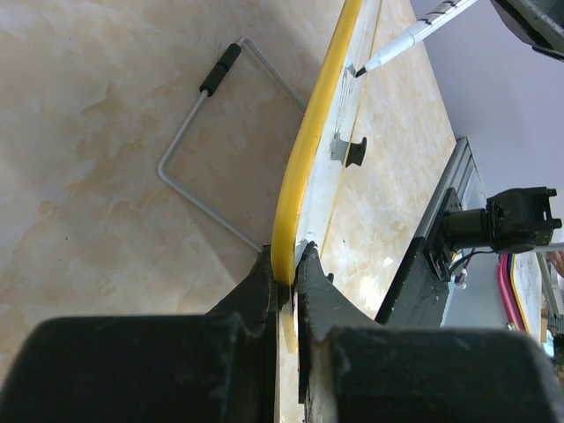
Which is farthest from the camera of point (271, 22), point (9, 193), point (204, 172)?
point (271, 22)

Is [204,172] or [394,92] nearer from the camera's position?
[204,172]

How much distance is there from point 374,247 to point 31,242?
33.7 centimetres

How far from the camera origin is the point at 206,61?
0.837 feet

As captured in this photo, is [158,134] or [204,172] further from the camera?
[204,172]

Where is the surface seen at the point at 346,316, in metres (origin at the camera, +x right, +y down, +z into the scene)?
(0.014, 0.025, 0.082)

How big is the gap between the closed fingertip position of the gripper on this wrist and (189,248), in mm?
98

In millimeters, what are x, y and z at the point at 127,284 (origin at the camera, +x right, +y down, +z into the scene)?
(-89, 40, 192)

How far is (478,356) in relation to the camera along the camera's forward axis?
33 mm

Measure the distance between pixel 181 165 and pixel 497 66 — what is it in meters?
0.70

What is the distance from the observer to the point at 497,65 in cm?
66.5

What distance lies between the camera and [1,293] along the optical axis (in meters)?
0.15

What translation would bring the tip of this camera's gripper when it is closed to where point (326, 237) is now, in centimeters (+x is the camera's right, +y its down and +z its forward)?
(3.8, 0.6, 18.9)

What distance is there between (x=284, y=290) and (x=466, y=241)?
20.46 inches

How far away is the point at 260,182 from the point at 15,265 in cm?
16.8

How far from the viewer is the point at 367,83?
45.6cm

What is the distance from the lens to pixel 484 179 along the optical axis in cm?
81.4

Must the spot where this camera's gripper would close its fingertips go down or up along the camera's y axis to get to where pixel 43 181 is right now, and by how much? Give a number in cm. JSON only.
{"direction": "up", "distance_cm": 3.4}

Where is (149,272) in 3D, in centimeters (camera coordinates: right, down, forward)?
(-8.1, 3.6, 20.2)

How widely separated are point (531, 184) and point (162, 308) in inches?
33.53

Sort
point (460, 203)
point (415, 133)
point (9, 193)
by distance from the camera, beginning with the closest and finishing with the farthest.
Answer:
point (9, 193), point (415, 133), point (460, 203)

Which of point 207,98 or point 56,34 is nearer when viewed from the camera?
point 56,34

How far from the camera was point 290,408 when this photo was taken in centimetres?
27.2

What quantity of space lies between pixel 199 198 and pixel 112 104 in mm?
77

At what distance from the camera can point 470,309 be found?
63.3 cm

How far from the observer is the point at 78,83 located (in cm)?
18.7

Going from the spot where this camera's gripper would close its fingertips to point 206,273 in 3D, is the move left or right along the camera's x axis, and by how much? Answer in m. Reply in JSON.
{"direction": "left", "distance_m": 0.054}
